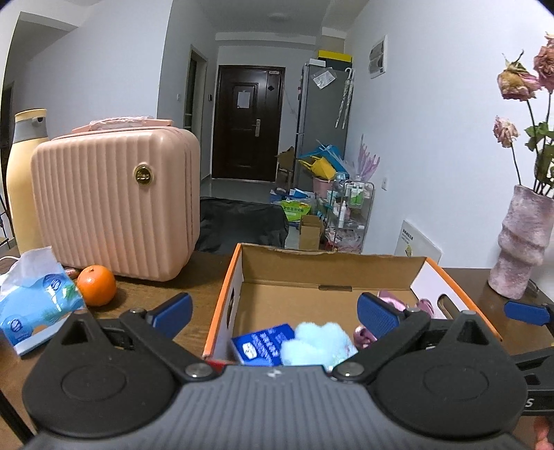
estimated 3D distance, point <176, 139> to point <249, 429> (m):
0.35
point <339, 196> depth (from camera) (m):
2.03
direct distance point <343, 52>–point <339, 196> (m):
2.35
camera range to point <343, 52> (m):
2.83
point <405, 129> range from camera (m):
1.39
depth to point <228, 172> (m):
4.71
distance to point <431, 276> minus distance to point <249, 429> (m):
0.34
